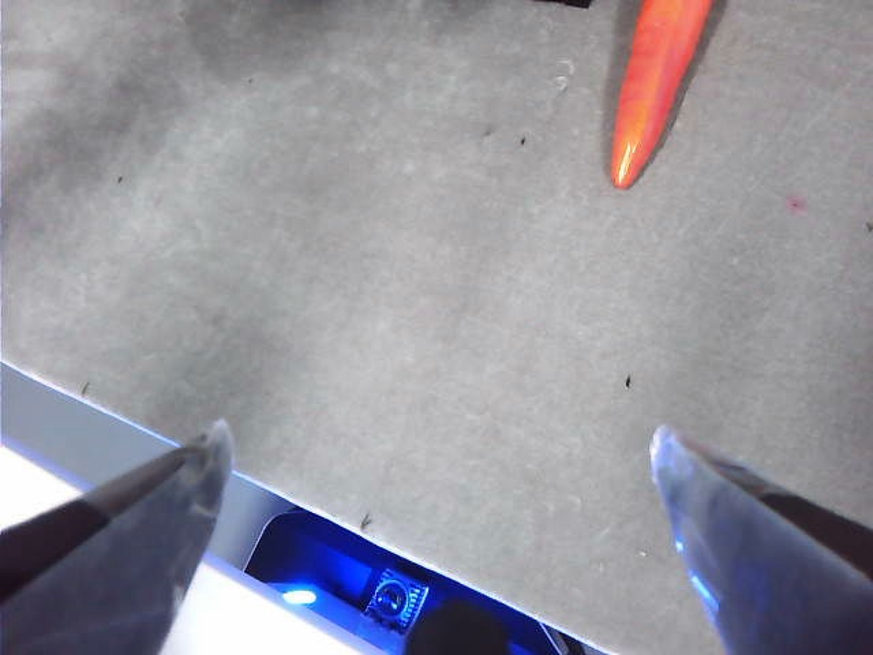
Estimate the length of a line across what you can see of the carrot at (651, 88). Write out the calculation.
True size ~ 3.0 cm
Endpoints: (625, 79), (674, 97)
Size in pixels = sqrt((674 - 625)**2 + (97 - 79)**2) = 52 px
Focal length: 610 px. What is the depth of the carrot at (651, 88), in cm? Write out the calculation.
Depth = focal length * true size / size in pixels = 610 * 3.0 / 52 = 35.2 cm
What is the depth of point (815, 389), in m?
0.306
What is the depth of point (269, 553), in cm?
99.5
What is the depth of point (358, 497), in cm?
34.7
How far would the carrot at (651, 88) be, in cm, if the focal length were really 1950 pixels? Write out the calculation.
Depth = focal length * true size / size in pixels = 1950 * 3.0 / 52 = 112.5 cm
